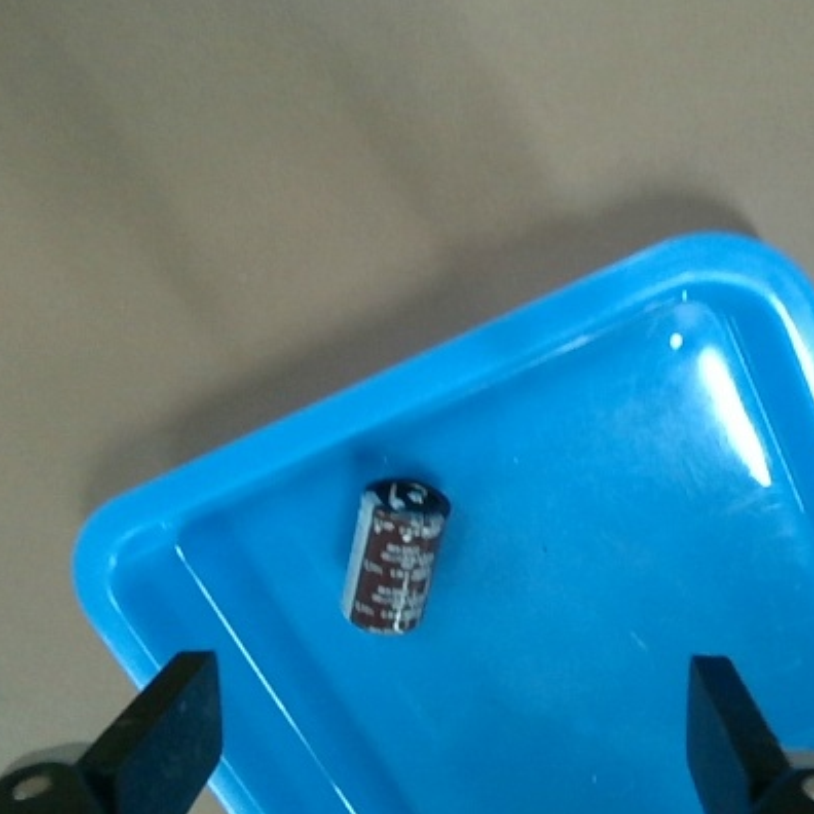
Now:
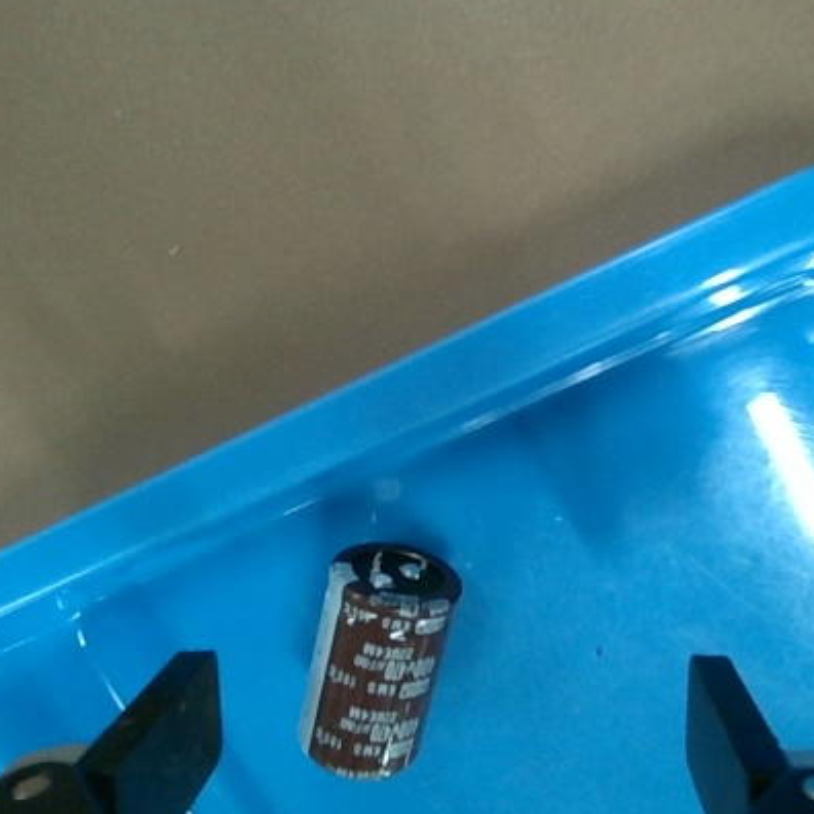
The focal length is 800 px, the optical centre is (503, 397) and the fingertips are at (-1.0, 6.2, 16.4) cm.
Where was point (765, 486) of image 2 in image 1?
[657, 438]
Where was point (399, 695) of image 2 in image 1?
[411, 578]
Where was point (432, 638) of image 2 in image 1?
[431, 541]
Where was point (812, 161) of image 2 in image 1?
[678, 231]
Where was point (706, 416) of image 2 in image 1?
[617, 391]
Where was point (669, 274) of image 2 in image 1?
[590, 299]
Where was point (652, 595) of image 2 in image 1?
[580, 510]
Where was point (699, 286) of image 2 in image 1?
[608, 311]
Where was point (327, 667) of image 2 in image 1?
[363, 560]
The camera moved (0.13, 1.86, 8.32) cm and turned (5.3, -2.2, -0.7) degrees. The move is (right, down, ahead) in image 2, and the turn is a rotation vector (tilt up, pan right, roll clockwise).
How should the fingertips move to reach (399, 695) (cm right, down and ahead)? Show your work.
Match in image 1: (411, 578)
Lens distortion: small
Without the rotation = (411, 578) rotated by (-5.3, 2.2, 0.7) degrees = (437, 656)
Shift in y = 656 − 695 = -39 px
Pixels from centre = 656 − 397 = 259 px
Depth = (focal length × move down − pixels from centre × move ahead) ÷ shift = (800 × 1.86 − 259 × 8.32) ÷ (-39) = (1488 − 2154.88) ÷ (-39) = -666.88 ÷ (-39) = 17.1 cm
Right of the camera = (x − centre x) × depth ÷ focal length = (399 − 503) × 17.1 ÷ 800 = -2.2 cm
Down from the camera = (y − centre y) × depth ÷ focal length = (695 − 397) × 17.1 ÷ 800 = 6.4 cm
Offset = (right, down, depth) − fingertips = (-2.2, 6.4, 17.1) − (-1.0, 6.2, 16.4) = (-1.2, 0.2, 0.7) cm
Would closing now pinch that exact spot? yes
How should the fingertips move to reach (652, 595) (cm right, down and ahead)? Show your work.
Match in image 1: (580, 510)
Lens distortion: small
Without the rotation = (580, 510) rotated by (-5.3, 2.2, 0.7) degrees = (611, 589)
Shift in x = 611 − 652 = -41 px
Pixels from centre = 611 − 503 = 108 px
Depth = (focal length × move right − pixels from centre × move ahead) ÷ shift = (800 × 0.13 − 108 × 8.32) ÷ (-41) = (104 − 898.56) ÷ (-41) = -794.56 ÷ (-41) = 19.4 cm
Right of the camera = (x − centre x) × depth ÷ focal length = (652 − 503) × 19.4 ÷ 800 = 3.6 cm
Down from the camera = (y − centre y) × depth ÷ focal length = (595 − 397) × 19.4 ÷ 800 = 4.8 cm
Offset = (right, down, depth) − fingertips = (3.6, 4.8, 19.4) − (-1.0, 6.2, 16.4) = (4.6, -1.4, 3.0) cm
Would closing now pinch that exact spot? no
